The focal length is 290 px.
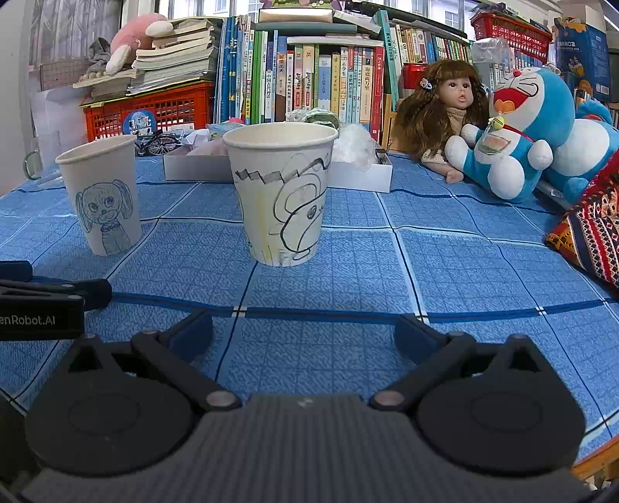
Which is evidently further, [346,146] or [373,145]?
[373,145]

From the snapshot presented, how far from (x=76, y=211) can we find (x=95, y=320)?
100 millimetres

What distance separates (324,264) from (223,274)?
70 millimetres

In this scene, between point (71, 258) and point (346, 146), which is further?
point (346, 146)

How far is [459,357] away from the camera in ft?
0.23

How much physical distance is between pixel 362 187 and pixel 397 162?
0.18 meters

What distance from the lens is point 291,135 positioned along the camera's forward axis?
20.5cm

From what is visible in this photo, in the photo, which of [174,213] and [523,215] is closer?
[174,213]

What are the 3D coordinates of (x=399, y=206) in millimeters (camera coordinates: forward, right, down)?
(296, 100, -43)

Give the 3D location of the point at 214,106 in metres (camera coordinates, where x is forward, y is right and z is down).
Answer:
(0.546, -0.198, -0.303)

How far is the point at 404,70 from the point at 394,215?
41.2cm

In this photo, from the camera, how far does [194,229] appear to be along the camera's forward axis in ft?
0.79

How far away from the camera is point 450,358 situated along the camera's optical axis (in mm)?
71

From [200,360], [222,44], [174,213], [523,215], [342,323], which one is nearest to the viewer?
[200,360]

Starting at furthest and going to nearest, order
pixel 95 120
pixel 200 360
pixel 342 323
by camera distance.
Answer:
1. pixel 95 120
2. pixel 342 323
3. pixel 200 360

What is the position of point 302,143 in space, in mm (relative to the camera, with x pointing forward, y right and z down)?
(150, -2, -56)

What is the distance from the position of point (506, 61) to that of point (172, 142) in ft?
2.44

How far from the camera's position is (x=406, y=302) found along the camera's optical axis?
0.17m

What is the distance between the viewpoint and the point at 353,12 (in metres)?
0.49

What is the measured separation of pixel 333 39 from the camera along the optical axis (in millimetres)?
474

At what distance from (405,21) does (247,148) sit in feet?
1.99

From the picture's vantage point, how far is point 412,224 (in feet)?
0.85

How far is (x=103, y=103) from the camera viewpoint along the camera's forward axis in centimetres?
48.6
